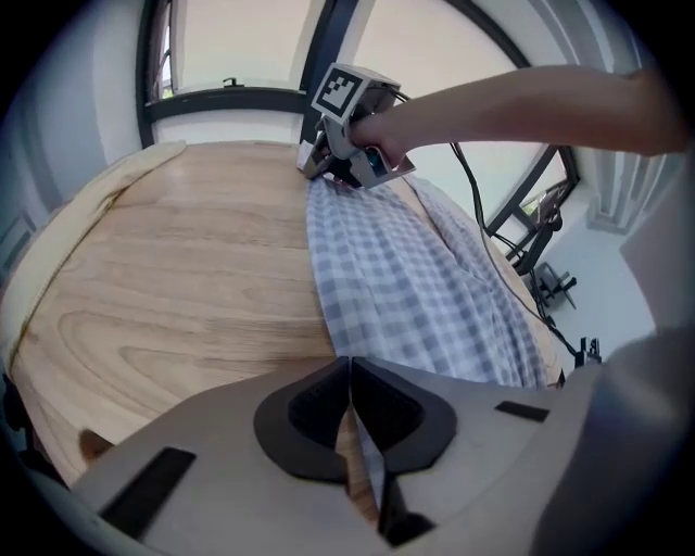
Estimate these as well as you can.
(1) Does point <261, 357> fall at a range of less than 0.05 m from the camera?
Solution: Nope.
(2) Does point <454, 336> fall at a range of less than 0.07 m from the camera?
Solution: Nope.
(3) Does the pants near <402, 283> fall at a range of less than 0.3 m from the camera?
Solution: Yep.
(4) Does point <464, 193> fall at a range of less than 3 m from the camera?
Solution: Yep.
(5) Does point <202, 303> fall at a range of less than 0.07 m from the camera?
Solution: Nope.
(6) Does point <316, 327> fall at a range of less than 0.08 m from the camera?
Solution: Nope.
